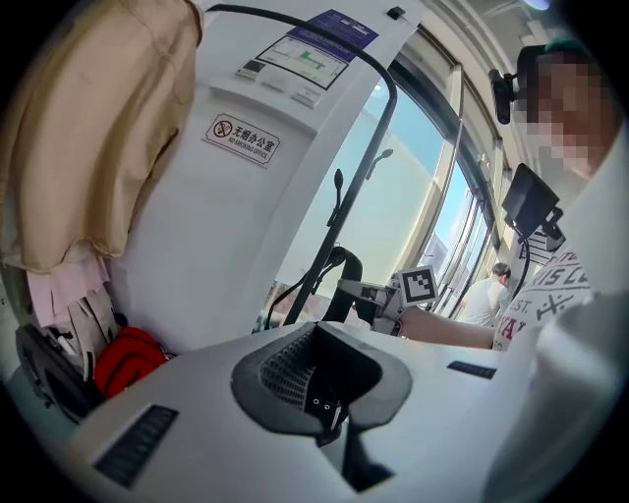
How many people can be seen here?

Two people can be seen, one close by on the right and one farther back.

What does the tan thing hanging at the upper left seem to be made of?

It seems to be made of fabric.

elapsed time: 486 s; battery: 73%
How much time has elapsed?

The elapsed time is 486 s.

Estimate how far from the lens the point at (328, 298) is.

107.4 centimetres

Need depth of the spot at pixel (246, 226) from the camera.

46.7 centimetres

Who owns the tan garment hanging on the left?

Can't tell from the photo.

